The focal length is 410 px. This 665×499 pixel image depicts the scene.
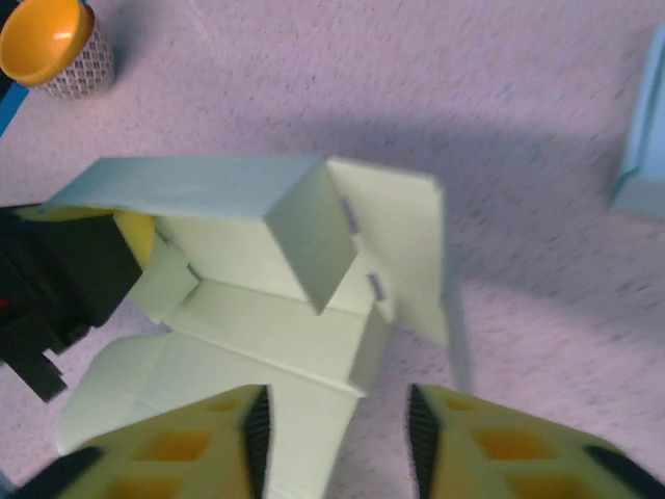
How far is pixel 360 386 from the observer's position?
197mm

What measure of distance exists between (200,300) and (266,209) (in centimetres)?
16.0

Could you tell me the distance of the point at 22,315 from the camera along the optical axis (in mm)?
162

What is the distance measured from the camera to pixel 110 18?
0.537 metres

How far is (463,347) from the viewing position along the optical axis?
25.9 centimetres

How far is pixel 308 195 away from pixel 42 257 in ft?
0.435

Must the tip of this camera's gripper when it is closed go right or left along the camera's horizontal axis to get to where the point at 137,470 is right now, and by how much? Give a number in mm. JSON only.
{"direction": "left", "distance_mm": 29}

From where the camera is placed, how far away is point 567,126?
281mm

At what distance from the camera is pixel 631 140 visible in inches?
8.84

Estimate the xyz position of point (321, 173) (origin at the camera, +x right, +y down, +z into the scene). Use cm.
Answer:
(-0.4, -2.8, 13.9)

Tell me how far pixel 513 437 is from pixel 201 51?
49.0 centimetres

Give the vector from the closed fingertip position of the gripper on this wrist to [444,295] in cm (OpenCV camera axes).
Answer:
(4.3, -1.8, 7.2)

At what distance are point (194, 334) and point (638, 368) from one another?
25.8 cm

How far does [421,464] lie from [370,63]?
1.141 feet

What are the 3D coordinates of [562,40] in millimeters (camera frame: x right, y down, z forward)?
(172, -161, 303)

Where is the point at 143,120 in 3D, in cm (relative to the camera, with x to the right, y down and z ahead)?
(-20.9, -14.7, 44.3)

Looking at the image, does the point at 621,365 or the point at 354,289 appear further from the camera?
the point at 621,365

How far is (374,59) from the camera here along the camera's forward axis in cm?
35.9

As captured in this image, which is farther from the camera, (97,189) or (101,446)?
(97,189)

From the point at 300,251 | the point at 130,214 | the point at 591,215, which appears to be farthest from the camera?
the point at 591,215

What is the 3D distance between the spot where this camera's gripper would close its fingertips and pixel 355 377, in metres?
0.107

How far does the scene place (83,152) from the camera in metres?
0.462

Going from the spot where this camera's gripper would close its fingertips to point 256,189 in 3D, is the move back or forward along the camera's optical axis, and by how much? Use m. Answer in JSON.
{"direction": "forward", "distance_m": 0.044}

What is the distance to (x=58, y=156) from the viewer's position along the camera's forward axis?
477 mm

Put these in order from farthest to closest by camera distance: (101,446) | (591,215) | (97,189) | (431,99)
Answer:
(431,99)
(591,215)
(97,189)
(101,446)

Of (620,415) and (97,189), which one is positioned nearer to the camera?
(97,189)

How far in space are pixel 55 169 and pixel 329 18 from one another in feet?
1.168
